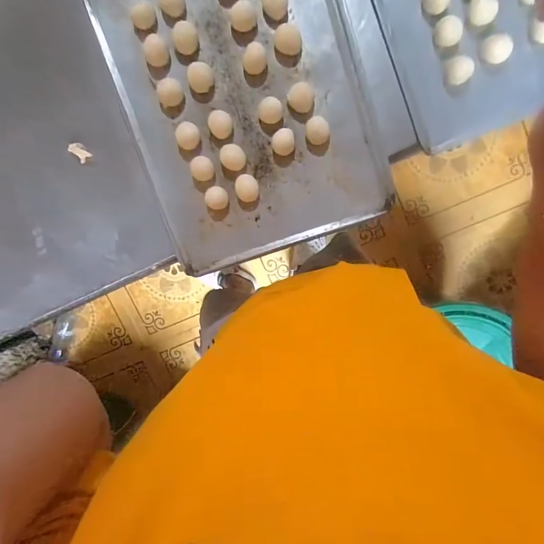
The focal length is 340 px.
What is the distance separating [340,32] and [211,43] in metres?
0.184

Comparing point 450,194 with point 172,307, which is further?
point 172,307

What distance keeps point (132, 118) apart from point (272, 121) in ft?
0.686

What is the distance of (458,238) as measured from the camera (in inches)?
51.91

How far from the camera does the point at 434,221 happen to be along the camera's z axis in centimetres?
134.5

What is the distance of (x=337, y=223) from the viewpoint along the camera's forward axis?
20.34 inches

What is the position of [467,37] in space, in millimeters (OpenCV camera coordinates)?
(288, -348, 500)

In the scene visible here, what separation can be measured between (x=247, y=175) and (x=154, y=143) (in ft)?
0.527

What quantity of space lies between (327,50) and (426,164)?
0.980 m

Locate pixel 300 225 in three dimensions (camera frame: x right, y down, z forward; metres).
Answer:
(0.045, -0.074, 0.532)

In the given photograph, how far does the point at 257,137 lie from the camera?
1.660 feet

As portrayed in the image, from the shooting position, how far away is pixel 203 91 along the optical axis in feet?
1.608

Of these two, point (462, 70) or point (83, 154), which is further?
point (83, 154)

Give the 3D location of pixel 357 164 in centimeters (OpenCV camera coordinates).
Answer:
(12.8, -16.2, 50.3)

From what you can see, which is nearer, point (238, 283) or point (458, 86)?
point (458, 86)

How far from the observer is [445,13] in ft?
1.588

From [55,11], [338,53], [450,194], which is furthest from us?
[450,194]

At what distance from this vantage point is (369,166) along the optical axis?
1.639ft

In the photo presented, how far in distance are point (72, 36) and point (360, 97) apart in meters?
0.514

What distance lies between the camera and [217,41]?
485 mm

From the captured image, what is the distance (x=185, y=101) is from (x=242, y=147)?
0.107 meters

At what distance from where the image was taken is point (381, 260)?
141.7cm

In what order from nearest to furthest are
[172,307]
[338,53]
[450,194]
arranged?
[338,53], [450,194], [172,307]
